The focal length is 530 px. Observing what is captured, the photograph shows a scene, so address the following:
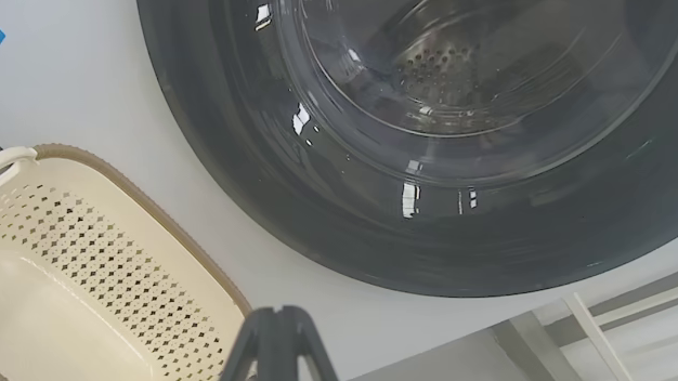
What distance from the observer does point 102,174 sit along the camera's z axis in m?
0.45

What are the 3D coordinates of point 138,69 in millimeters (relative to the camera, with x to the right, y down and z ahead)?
(-165, -100, 433)

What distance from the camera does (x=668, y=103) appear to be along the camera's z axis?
1.253 ft

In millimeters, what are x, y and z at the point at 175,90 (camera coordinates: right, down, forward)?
(-124, -76, 403)

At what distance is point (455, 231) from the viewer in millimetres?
439

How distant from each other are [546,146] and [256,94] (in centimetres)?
23.0

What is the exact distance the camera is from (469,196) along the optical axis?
1.431 ft

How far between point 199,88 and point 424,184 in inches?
7.65

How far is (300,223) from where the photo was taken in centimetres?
44.2

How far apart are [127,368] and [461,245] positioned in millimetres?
357

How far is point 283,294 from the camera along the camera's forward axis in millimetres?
539

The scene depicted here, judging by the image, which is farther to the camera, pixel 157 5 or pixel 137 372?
pixel 137 372

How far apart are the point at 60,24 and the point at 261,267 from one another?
0.29 m

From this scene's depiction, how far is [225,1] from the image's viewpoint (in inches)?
14.87

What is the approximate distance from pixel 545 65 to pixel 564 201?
4.14 inches

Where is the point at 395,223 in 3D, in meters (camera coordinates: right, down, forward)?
(0.048, 0.029, 0.441)

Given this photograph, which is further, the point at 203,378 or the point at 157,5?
the point at 203,378

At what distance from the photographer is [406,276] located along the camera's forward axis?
45.2 centimetres

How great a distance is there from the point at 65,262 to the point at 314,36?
323mm

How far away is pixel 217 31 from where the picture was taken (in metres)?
0.38
